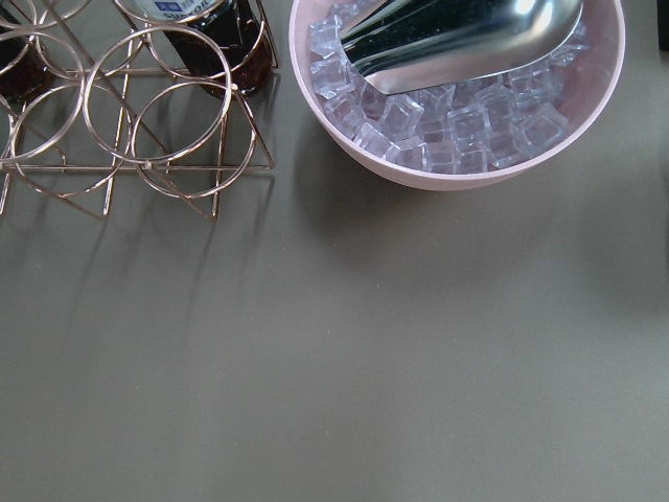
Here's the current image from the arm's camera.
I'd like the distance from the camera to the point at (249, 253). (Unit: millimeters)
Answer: Around 374 millimeters
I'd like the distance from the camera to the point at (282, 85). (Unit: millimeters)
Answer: Around 405 millimeters
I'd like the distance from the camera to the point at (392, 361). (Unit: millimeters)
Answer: Around 349 millimeters
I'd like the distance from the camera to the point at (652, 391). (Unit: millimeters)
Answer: Around 332 millimeters
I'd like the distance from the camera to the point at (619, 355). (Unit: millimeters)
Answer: Around 339 millimeters
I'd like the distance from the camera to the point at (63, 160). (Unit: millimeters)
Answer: Around 406 millimeters
